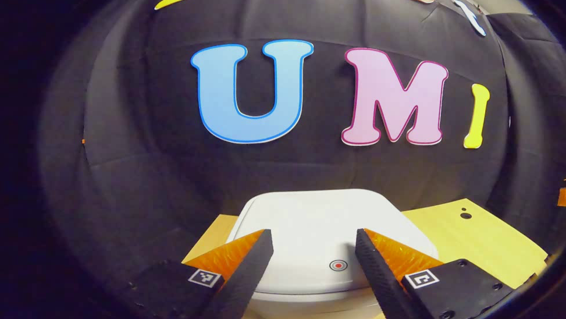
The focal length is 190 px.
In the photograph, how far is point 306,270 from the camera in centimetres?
12.8

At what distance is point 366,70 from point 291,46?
0.699ft

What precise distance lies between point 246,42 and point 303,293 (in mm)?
557

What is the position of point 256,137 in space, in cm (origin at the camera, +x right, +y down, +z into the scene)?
(-7.4, -6.8, 49.7)

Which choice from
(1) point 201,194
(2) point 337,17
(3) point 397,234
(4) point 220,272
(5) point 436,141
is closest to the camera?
(4) point 220,272

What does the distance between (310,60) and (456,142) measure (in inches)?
23.54

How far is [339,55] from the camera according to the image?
1.310 feet

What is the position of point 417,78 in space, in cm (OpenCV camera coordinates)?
(38.1, -27.3, 38.7)

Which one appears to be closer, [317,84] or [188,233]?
[317,84]

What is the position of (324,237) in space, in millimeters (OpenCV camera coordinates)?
(40, 93, 175)

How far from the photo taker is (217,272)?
0.269ft

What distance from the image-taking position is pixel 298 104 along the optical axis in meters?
0.46

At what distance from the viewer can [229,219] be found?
0.65 m

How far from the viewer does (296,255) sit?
15.0cm

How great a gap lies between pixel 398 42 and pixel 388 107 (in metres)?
0.24

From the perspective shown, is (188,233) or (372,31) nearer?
(372,31)

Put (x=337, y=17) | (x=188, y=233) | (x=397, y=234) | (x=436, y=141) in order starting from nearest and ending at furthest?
(x=397, y=234), (x=337, y=17), (x=436, y=141), (x=188, y=233)

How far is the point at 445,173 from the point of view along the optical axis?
0.51 meters

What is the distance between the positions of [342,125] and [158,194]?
2.334 feet

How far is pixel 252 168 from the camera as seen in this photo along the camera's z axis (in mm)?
547

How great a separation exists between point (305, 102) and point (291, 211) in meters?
0.33

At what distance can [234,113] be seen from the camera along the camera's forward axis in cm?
47.0

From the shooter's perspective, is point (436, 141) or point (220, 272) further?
point (436, 141)
